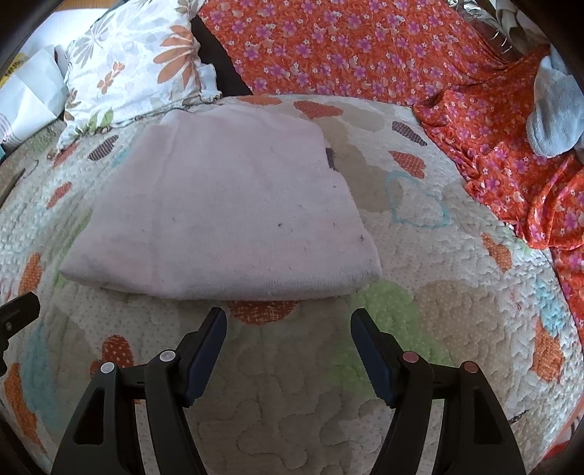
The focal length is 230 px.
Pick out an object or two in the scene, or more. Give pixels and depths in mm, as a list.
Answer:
- heart-patterned quilt [456, 311]: 140 mm
- pale pink folded cloth [226, 212]: 132 mm

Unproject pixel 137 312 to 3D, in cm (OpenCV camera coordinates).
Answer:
(-10.2, 4.2, 12.4)

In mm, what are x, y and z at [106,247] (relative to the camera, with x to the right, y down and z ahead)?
(-114, -2, 107)

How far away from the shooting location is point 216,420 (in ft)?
0.298

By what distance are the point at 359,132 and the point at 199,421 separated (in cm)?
37.2

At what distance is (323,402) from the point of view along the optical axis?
0.102 m

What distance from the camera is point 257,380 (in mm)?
108

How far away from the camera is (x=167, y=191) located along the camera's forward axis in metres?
0.137

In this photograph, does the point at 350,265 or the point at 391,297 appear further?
the point at 391,297

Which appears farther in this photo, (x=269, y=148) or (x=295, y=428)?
(x=269, y=148)

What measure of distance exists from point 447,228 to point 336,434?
0.722 feet

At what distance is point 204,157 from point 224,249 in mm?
93

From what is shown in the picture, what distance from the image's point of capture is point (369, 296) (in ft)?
0.486

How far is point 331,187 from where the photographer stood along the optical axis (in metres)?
0.148

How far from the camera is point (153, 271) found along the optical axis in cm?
11.1

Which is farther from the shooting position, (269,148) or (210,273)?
(269,148)

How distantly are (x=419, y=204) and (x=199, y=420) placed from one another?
0.272 metres

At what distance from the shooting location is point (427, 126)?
366 millimetres
